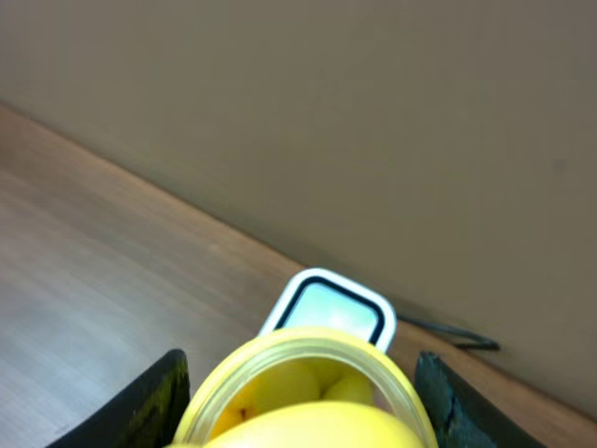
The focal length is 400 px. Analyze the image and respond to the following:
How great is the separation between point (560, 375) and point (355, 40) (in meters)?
0.337

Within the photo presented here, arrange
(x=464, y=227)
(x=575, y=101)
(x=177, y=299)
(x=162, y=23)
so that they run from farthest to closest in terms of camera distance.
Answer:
(x=177, y=299) > (x=162, y=23) > (x=464, y=227) > (x=575, y=101)

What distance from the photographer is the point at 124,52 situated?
418mm

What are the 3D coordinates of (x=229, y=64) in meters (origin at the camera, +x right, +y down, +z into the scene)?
(-0.060, -0.140, 0.353)

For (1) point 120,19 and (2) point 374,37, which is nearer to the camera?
(2) point 374,37

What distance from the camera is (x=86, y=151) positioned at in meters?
0.568

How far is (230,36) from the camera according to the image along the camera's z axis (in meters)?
0.334

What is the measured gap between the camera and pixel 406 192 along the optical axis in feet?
1.092

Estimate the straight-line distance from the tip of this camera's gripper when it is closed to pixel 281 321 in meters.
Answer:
0.218

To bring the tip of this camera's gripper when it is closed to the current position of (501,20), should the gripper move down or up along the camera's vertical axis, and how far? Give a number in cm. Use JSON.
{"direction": "up", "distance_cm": 15.1}

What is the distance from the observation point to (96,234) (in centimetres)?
45.9

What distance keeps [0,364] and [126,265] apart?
0.134 metres

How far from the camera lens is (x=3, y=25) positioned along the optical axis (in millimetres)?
512

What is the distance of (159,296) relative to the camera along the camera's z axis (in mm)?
406

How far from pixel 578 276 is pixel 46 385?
1.414ft

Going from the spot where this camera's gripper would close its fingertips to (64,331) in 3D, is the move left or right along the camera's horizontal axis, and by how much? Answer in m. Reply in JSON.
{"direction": "left", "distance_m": 0.217}

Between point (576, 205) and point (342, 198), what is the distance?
18.3 cm

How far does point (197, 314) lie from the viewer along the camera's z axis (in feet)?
1.295

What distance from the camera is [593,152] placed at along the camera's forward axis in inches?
9.46

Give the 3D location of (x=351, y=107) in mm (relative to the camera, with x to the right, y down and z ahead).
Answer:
(41, -90, 313)

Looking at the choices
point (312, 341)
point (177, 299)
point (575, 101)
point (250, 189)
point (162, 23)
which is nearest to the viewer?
point (312, 341)

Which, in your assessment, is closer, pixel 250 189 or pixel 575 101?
pixel 575 101

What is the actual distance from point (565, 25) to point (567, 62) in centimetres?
2.0

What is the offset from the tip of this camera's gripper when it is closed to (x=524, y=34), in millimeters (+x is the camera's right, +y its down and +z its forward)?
(127, -142, 129)

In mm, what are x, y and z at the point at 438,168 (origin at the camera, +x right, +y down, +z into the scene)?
(106, -42, 304)

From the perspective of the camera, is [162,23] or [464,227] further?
[162,23]

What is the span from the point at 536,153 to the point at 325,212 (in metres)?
0.194
